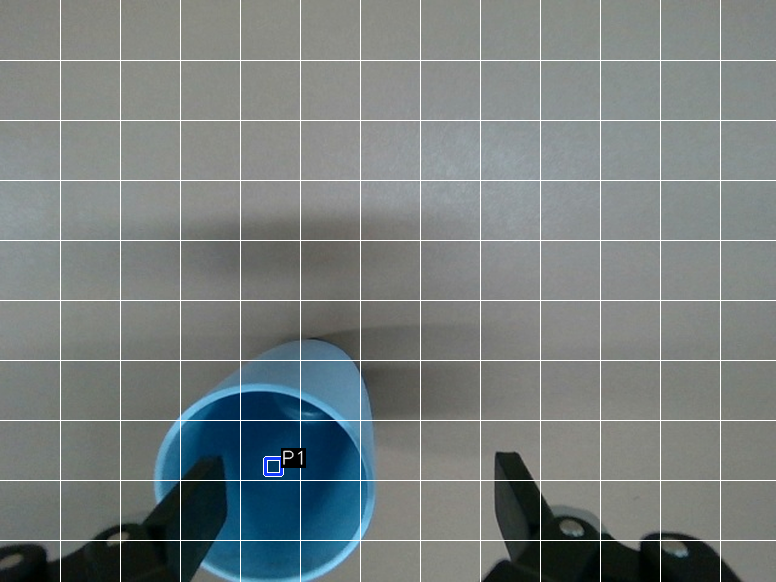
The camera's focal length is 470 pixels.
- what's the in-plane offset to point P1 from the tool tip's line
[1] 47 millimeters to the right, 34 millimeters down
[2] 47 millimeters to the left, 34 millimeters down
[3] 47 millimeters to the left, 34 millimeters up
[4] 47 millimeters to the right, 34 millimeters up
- 2
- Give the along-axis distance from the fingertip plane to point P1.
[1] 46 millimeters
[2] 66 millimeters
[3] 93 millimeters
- 2
